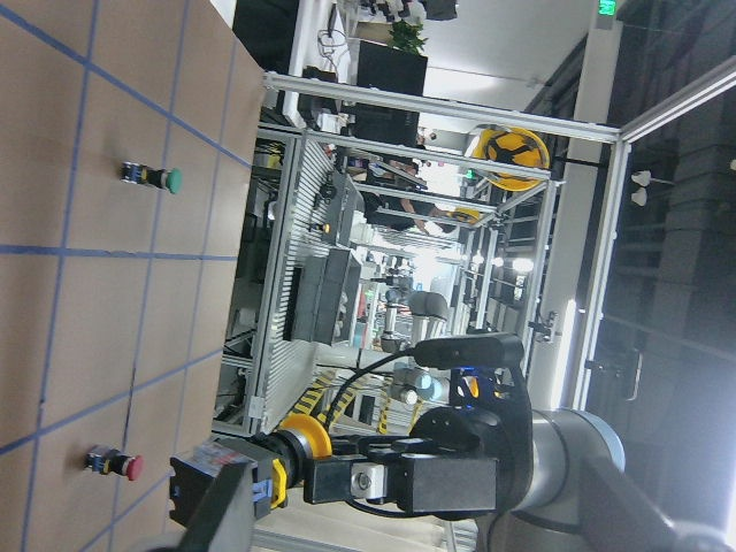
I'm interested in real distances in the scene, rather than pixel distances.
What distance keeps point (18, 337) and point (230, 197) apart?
690mm

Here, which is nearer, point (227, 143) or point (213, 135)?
point (213, 135)

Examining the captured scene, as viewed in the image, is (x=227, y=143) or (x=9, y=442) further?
(x=227, y=143)

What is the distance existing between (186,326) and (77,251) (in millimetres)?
445

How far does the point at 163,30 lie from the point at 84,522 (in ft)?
2.604

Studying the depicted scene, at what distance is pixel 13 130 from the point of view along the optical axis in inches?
22.32

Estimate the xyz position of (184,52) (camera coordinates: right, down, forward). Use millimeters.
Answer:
(-319, -387, 912)

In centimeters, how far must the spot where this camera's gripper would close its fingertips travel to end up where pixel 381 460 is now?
17.0

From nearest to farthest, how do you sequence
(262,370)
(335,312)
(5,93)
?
(5,93) < (262,370) < (335,312)

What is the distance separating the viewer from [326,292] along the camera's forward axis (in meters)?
2.185

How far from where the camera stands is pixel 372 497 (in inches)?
12.21

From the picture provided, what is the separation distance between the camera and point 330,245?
2.539 meters

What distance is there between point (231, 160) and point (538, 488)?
3.403ft

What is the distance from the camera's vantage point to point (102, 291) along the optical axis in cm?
79.3

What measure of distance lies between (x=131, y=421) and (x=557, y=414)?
2.616 feet

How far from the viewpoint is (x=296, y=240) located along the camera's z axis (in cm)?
207.8

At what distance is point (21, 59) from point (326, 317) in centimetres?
167.9

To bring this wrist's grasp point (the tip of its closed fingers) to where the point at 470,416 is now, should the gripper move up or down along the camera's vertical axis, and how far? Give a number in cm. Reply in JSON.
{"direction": "down", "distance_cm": 4.0}

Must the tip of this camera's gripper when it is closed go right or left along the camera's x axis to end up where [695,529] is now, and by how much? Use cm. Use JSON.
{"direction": "right", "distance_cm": 14.4}

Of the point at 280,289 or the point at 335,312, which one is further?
the point at 335,312

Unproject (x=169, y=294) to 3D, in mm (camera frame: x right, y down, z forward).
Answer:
(-388, 32, 1028)

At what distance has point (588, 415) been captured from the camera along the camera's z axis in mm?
457

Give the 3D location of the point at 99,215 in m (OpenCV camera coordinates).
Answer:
(-0.383, -0.088, 0.752)

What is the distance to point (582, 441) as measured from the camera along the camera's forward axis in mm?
427

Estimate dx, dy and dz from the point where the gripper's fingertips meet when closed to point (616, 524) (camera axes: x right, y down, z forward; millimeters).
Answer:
(44, 0, -37)

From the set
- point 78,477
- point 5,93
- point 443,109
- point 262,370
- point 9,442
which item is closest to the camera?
point 5,93

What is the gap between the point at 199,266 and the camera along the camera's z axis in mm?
1147
